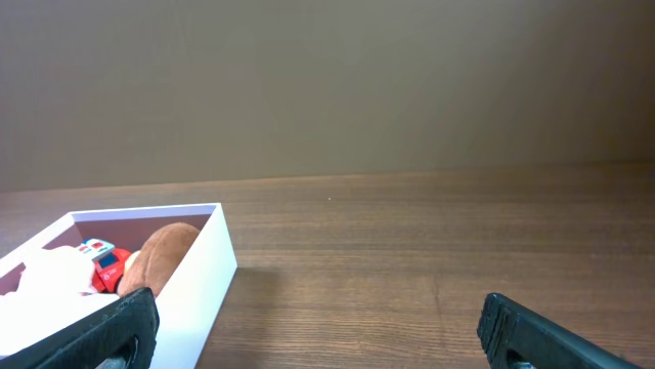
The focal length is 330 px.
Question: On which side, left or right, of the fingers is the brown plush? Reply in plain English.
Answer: Horizontally, the brown plush is offset from the gripper to the left.

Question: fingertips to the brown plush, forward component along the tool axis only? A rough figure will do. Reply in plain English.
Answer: The along-axis distance from the fingertips to the brown plush works out to 19 centimetres.

